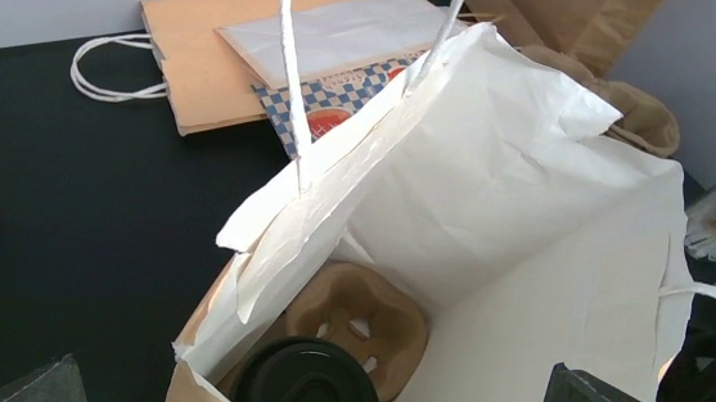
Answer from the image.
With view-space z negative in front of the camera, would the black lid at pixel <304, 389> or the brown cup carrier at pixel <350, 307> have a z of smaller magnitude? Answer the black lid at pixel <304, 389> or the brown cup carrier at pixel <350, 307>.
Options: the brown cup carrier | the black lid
the black lid
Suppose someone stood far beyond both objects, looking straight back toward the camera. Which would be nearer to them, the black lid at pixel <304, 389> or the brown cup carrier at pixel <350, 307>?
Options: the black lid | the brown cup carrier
the brown cup carrier
